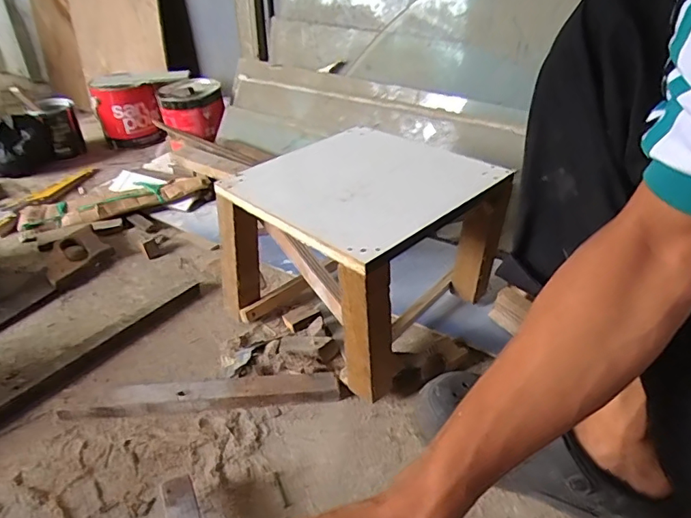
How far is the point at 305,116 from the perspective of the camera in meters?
1.08

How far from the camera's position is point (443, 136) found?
933 millimetres

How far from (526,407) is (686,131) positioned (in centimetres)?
18.5

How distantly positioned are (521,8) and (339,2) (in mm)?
414

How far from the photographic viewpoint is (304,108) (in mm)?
1080

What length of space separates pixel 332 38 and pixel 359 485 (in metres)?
0.91

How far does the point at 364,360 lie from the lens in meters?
0.58

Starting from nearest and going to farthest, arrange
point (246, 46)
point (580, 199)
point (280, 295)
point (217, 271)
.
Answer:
1. point (580, 199)
2. point (280, 295)
3. point (217, 271)
4. point (246, 46)

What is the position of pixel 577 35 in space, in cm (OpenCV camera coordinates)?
(18.4, -17.8, 38.9)

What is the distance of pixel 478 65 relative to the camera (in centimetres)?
91.5

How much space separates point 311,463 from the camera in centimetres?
57.1

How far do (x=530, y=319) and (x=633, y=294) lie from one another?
0.07 metres

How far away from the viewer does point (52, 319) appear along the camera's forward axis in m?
0.76

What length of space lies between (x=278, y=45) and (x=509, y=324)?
857 millimetres

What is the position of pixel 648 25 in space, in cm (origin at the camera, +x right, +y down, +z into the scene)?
(21.0, -16.2, 33.9)

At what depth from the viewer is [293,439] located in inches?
23.41

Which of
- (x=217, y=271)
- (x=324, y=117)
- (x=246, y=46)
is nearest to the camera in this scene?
(x=217, y=271)

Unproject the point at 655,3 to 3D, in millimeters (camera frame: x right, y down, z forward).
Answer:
(216, -178, 339)

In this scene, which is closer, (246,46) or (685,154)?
(685,154)

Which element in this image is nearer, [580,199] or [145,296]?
[580,199]

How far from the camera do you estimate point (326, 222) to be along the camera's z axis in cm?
56.5

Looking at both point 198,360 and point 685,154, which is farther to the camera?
point 198,360

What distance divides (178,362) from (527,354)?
50.7 cm
